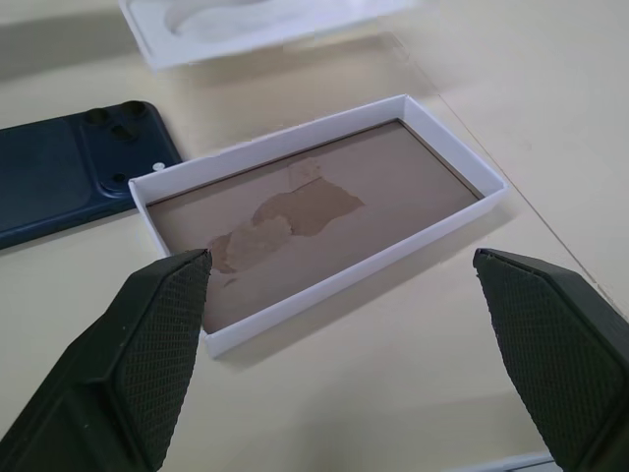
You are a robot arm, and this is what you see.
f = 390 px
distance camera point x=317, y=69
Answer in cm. 29.2 centimetres.
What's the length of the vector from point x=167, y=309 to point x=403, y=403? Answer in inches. 4.7 inches.
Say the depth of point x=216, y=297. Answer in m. 0.178 metres.
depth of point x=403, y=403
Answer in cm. 15.8 centimetres.
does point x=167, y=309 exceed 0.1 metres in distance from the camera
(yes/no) No.
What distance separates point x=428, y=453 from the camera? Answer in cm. 14.8 centimetres.
